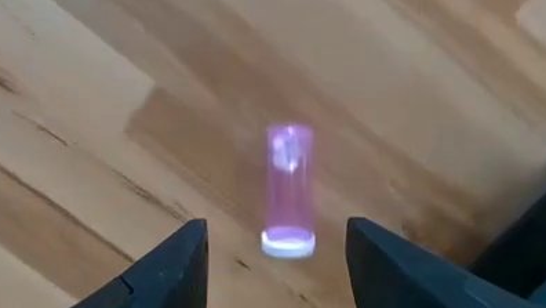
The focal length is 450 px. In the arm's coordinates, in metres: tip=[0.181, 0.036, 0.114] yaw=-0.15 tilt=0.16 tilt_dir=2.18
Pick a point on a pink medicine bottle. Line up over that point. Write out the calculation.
Pink medicine bottle: pixel (288, 188)
Going straight down, the gripper lands at: (289, 135)
Error right in the image ≈ 0.000 m
Error up in the image ≈ -0.029 m
Image right, in the arm's axes = (cos(yaw), sin(yaw)) = (cos(-0.15), sin(-0.15)) = (0.989, -0.149)
Image up, in the arm's axes = (-sin(yaw), cos(yaw)) = (0.149, 0.989)
Move = error right × image right + error up × image up = 0.000 × (0.989, -0.149) + (-0.029) × (0.149, 0.989) = (-0.004, -0.029) m
New position = tip + move = (0.181, 0.036) + (-0.004, -0.029) = (0.177, 0.007) m
Distance to move = √((-0.004)² + (-0.029)²) = 0.029 m
Lined up before moving (within 0.02 m)? 0.029 ≥ 0.02, so no
